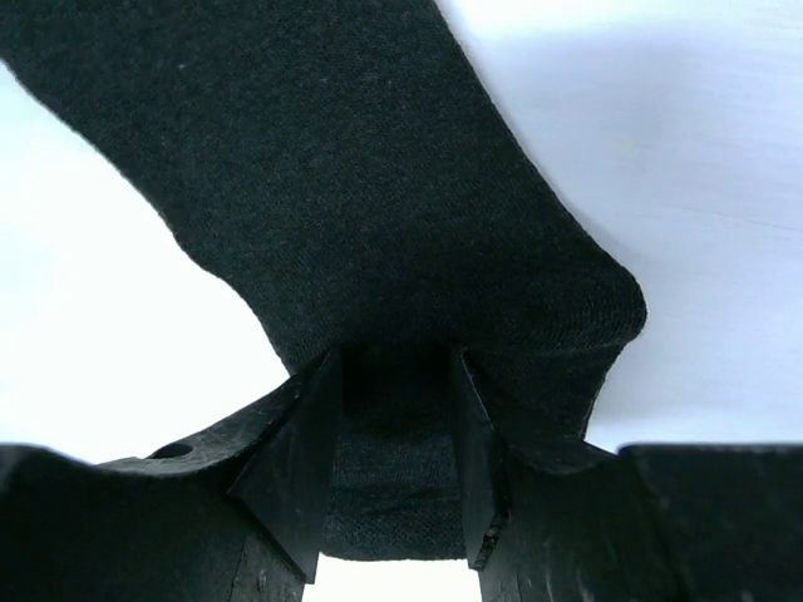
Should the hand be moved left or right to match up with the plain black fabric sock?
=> left
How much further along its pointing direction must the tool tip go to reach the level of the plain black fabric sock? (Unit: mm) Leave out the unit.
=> 26
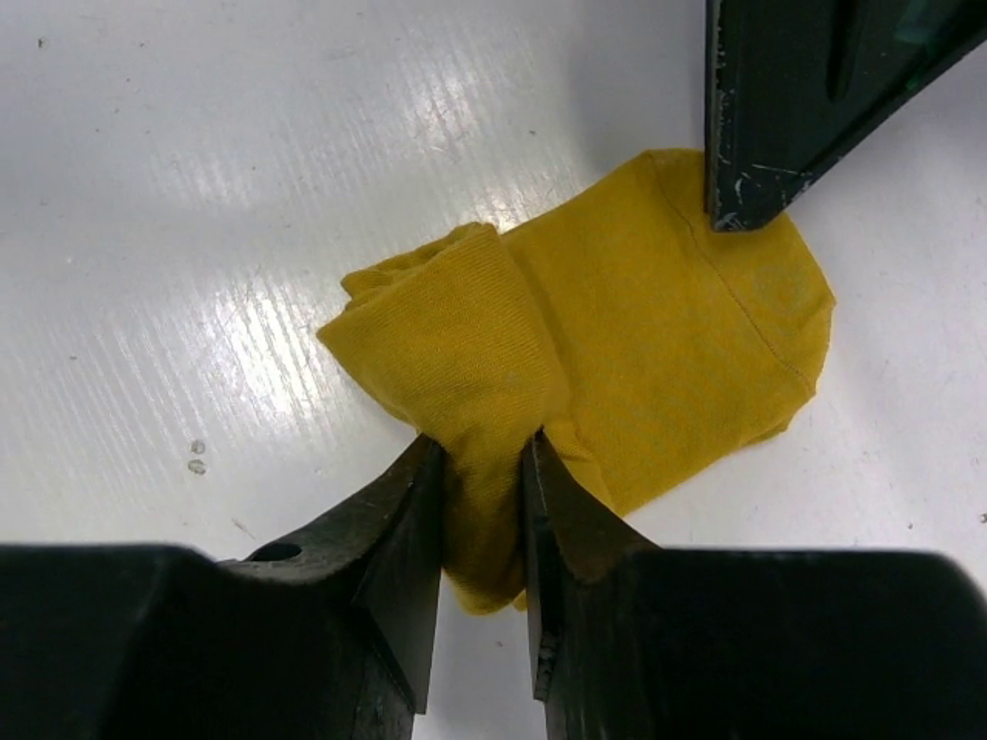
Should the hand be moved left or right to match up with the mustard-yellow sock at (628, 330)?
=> right
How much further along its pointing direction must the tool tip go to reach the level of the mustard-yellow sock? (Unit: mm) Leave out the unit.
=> 30
